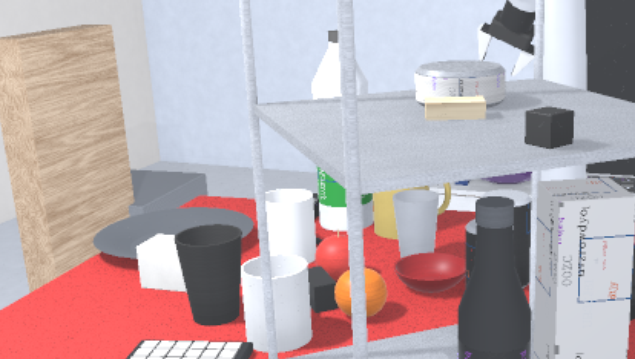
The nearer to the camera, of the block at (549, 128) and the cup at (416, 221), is the block.
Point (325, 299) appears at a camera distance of 103.2 centimetres.
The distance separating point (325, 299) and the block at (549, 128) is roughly 50.7 centimetres.
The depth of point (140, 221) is 138.4 centimetres.
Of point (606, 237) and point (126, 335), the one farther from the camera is point (126, 335).
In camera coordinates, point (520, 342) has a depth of 64.5 centimetres.
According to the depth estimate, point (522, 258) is 104.3 centimetres from the camera.
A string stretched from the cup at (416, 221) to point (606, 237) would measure 44.7 centimetres.
